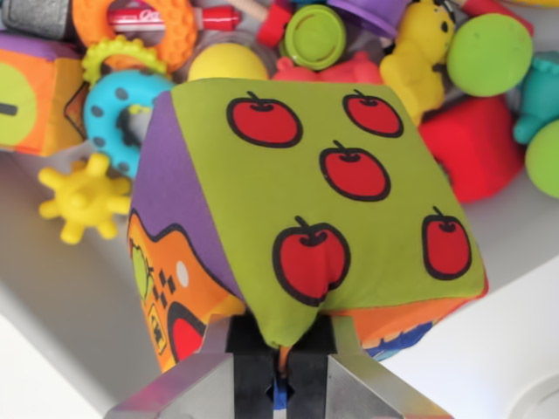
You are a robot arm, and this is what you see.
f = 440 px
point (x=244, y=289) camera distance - 98 mm
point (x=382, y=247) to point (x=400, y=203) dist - 18 mm
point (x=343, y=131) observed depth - 135 mm
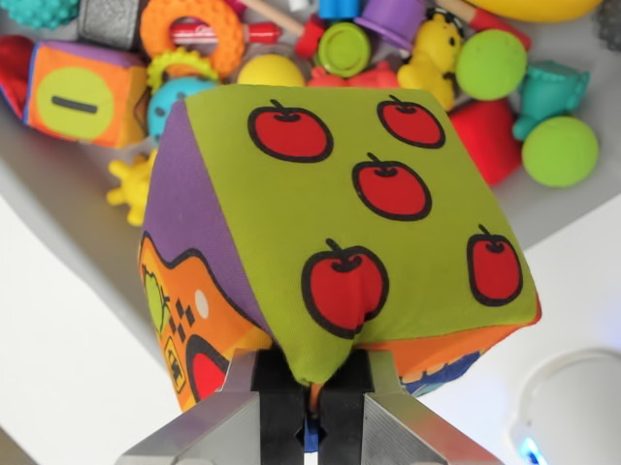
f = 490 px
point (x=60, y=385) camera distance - 593 mm
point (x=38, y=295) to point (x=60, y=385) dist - 117 mm
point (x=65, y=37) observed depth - 468 mm
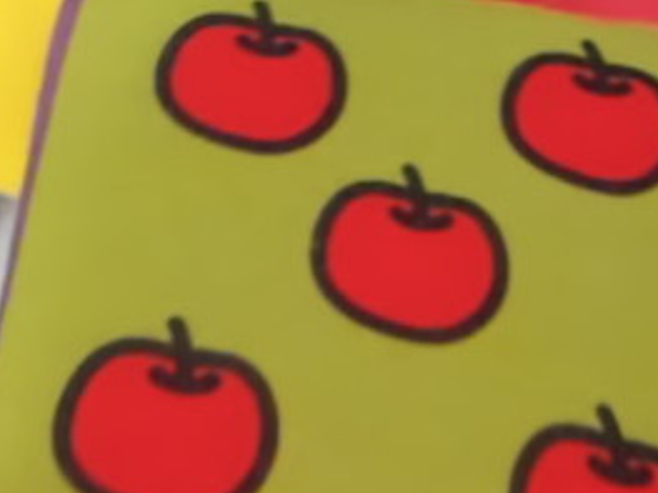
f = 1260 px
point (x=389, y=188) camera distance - 132 mm
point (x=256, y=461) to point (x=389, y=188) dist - 34 mm
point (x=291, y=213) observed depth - 129 mm
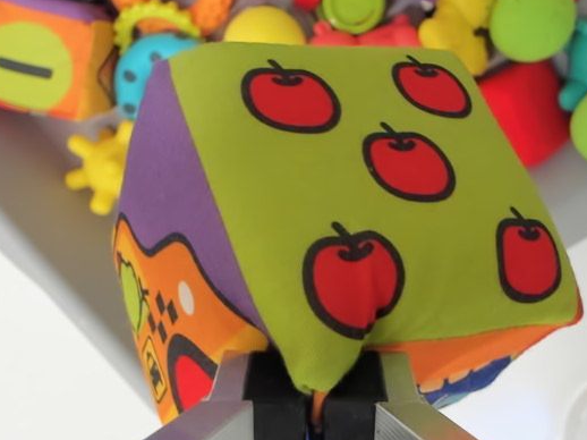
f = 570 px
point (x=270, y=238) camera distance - 105 mm
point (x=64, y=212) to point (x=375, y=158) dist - 391 mm
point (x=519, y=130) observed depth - 423 mm
